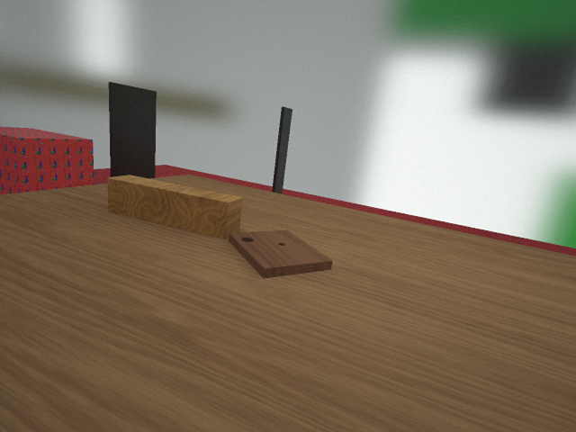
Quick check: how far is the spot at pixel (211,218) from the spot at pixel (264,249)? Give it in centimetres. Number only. 10.2
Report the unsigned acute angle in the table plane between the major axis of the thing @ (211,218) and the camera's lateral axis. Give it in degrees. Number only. 18
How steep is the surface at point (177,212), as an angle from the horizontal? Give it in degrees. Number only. 90
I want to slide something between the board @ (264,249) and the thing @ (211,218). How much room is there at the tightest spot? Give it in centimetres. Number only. 0.7
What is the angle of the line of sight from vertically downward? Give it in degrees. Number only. 75
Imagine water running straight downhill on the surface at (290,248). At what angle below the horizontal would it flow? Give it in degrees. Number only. 0
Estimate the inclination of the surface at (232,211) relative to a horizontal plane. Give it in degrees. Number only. 90
